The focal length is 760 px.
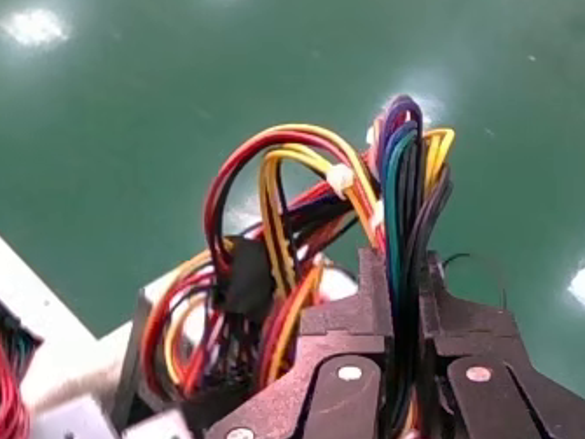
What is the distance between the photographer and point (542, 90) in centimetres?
263.7

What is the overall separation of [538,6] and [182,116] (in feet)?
5.908

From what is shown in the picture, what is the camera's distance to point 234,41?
7.047ft

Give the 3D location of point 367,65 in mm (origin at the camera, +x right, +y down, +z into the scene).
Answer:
(231, -461, 2329)

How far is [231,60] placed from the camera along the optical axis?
2.094m

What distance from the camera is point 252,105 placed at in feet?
6.601

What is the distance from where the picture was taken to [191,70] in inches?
78.89

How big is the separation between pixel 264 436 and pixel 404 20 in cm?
259.6

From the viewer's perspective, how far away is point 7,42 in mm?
1814

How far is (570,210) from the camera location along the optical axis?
7.352ft

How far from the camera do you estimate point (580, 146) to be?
8.185ft

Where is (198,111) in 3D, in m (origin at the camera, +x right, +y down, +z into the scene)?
(-0.228, -0.263, 1.921)

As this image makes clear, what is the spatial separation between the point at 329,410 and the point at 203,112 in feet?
6.096

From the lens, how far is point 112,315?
1.477 metres

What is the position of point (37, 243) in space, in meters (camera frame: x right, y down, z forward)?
(-0.492, 0.050, 1.517)
